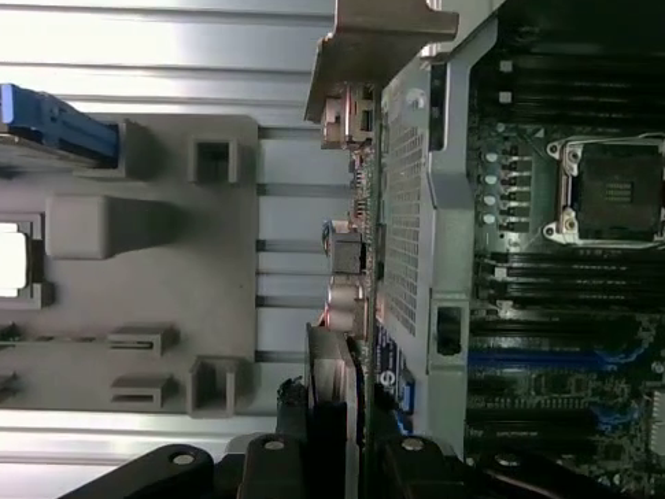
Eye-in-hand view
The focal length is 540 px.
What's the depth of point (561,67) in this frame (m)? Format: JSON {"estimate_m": 0.367}
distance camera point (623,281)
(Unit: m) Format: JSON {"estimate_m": 0.379}
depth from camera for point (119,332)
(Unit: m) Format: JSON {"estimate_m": 0.361}
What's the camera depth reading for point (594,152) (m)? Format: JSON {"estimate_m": 0.372}
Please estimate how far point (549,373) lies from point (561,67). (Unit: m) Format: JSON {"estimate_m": 0.210}
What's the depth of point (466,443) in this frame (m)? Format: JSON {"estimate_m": 0.382}
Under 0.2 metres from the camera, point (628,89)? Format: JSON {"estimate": false}
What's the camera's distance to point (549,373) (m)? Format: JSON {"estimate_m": 0.382}
